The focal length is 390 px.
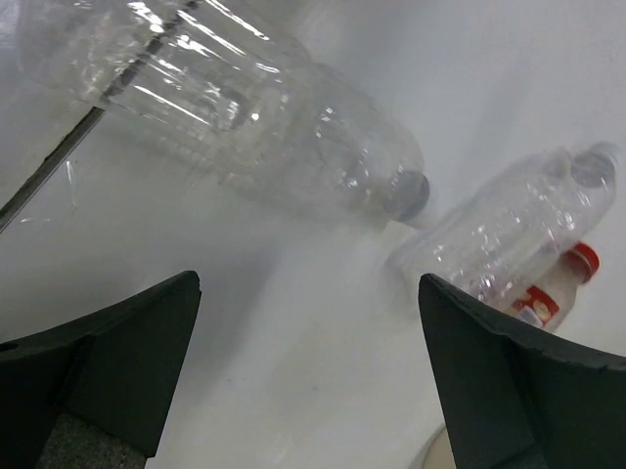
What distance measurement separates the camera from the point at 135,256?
0.621ft

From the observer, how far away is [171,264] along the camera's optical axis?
0.651ft

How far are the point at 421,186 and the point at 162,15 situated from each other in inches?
6.16

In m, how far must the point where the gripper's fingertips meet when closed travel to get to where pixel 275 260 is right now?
0.080

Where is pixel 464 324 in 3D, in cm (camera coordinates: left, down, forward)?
(-3.7, 2.4, 10.0)

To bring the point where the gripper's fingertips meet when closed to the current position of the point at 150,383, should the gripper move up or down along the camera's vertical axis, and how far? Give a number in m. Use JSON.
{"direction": "down", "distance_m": 0.024}

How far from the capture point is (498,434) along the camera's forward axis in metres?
0.082

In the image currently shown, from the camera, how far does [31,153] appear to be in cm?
15.9

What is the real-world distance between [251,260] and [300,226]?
0.035 meters

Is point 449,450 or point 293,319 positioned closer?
point 293,319

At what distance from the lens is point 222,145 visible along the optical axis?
19.9 cm

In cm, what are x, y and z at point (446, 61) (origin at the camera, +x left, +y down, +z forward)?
(-8.4, -11.5, 25.8)

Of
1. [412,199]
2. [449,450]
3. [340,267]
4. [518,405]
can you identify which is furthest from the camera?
[449,450]

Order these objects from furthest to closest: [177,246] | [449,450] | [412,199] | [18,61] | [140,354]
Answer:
[449,450]
[412,199]
[177,246]
[18,61]
[140,354]

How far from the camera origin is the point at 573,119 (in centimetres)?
33.6

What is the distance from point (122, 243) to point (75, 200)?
28 millimetres

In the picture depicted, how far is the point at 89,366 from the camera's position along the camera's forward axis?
0.080 metres

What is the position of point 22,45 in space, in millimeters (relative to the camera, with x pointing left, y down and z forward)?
(119, -74, 151)

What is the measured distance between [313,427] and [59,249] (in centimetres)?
19.2

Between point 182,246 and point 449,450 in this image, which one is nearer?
point 182,246

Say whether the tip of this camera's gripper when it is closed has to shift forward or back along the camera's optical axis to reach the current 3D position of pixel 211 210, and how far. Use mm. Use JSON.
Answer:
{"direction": "forward", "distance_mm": 54}

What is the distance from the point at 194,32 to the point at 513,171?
0.255 metres

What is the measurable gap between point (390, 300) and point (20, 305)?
0.212 m

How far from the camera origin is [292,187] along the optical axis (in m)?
0.222

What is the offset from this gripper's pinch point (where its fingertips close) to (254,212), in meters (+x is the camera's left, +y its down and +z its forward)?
(0.031, -0.030, 0.065)

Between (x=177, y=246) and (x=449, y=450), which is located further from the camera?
(x=449, y=450)

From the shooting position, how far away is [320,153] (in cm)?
22.6
